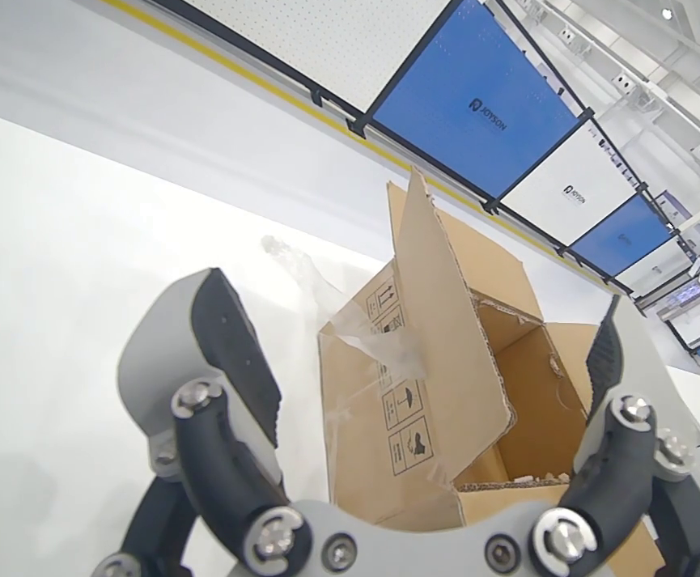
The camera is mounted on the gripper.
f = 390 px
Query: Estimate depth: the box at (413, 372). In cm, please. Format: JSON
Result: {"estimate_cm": 32.2}
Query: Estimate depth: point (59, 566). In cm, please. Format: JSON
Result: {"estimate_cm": 27.1}
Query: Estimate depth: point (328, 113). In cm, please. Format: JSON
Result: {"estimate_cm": 248.5}
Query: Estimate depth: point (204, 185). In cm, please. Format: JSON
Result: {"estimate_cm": 151.1}
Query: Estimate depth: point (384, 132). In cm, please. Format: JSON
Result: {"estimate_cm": 265.6}
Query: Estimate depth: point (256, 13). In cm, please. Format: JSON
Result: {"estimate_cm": 204.5}
